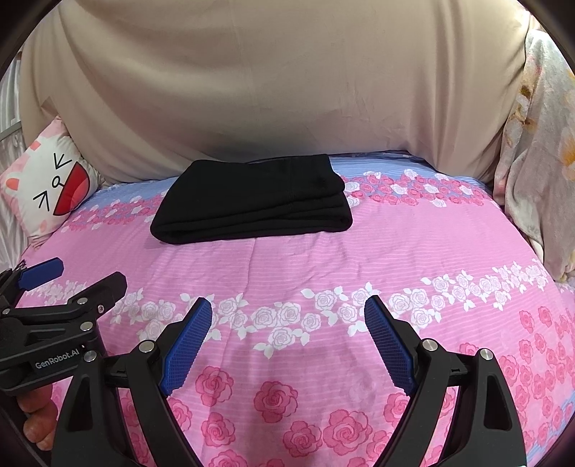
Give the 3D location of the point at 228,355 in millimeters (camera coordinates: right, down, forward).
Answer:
(-53, 99, 171)

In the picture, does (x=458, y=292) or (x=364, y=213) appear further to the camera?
(x=364, y=213)

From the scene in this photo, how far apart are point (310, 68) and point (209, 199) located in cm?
25.6

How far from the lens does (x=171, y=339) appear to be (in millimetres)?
77

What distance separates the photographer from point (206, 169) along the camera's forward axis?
1.078 ft

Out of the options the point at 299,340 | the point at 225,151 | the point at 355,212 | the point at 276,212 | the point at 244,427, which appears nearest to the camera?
the point at 244,427

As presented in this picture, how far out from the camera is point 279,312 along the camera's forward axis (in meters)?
0.203

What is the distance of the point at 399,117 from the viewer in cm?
33.7

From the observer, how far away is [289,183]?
28.4 centimetres

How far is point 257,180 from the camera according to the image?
297 mm

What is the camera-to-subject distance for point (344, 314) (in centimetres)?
19.3

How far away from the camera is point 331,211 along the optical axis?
0.270 m

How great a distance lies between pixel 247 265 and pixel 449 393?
0.253 m

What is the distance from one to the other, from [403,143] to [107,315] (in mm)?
599

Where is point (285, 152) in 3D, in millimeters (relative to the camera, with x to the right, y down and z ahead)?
(-7, -186, 436)

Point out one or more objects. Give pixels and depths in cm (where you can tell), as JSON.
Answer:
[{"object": "cat pillow", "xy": [50, 179]}, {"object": "bed", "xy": [359, 259], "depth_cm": 24.6}, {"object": "beige sheet", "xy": [287, 89], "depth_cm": 30.1}, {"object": "pants", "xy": [251, 204], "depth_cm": 26.6}, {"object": "floral quilt", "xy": [539, 151]}]

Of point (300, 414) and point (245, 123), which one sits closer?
point (300, 414)

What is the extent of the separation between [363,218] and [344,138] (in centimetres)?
19.5
